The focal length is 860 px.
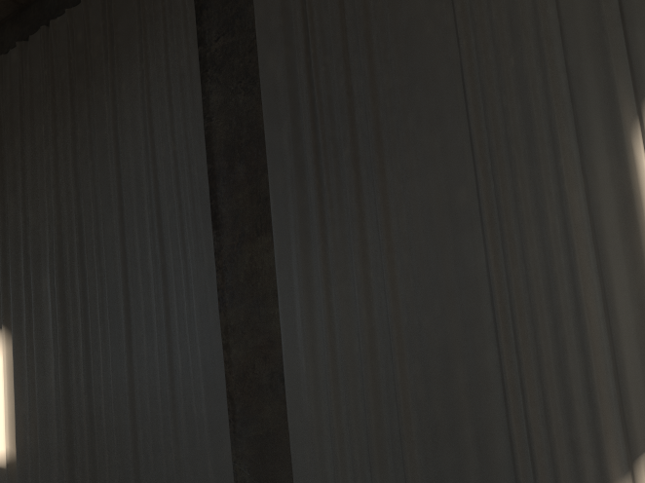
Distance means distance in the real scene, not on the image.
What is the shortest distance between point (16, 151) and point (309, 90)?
5.69 metres

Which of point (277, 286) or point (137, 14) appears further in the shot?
point (137, 14)

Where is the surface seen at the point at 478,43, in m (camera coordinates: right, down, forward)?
(1.48, -1.85, 8.32)

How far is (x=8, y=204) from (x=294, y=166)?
5.57m

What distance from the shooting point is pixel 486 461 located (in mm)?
7489

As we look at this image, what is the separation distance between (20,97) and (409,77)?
276 inches

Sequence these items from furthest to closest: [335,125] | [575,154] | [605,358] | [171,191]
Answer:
[171,191] → [335,125] → [575,154] → [605,358]

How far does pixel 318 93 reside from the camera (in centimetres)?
950

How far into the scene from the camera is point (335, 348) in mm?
8789

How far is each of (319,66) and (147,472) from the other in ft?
17.0

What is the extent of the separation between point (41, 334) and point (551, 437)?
7.67 m

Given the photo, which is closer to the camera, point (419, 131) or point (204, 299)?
point (419, 131)

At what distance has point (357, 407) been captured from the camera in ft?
27.8

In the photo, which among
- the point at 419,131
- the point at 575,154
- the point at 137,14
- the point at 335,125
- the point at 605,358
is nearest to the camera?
the point at 605,358

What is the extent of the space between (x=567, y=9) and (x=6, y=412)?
9.20 meters

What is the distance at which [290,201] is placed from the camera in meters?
9.52

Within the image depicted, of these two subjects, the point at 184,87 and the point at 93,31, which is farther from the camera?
the point at 93,31

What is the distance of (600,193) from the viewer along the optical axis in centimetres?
727

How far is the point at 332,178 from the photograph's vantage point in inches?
362

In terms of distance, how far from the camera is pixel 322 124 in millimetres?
9403

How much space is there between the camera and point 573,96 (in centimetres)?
762

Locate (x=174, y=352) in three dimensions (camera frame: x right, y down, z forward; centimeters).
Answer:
(-178, 134, 1034)

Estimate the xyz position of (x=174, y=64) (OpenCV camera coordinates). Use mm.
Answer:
(-1841, -2186, 11156)
